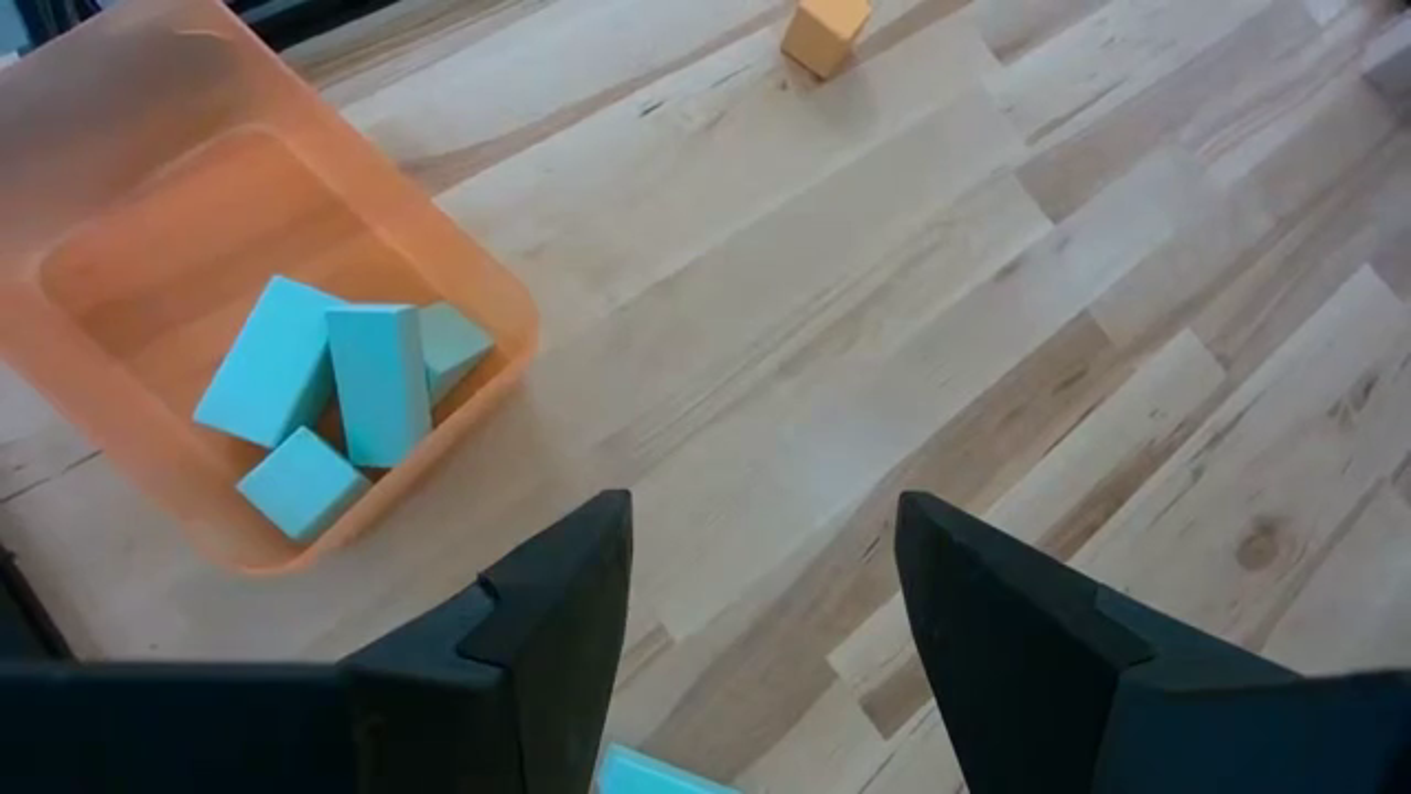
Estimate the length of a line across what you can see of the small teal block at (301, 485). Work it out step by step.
Physical span ≈ 3.1 cm
Opposite edges: (269, 518), (335, 452)
Apparent span = √((335 − 269)² + (518 − 452)²) = 93 px
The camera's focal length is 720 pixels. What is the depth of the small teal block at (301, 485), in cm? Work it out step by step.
Depth = focal length × physical span / apparent span = 720 × 3.1 / 93 = 24.0 cm
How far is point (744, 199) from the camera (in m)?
0.355
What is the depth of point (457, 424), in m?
0.262
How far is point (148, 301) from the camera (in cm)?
28.5
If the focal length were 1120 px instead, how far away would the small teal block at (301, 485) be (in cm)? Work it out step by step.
Depth = focal length × physical span / apparent span = 1120 × 3.1 / 93 = 37.3 cm
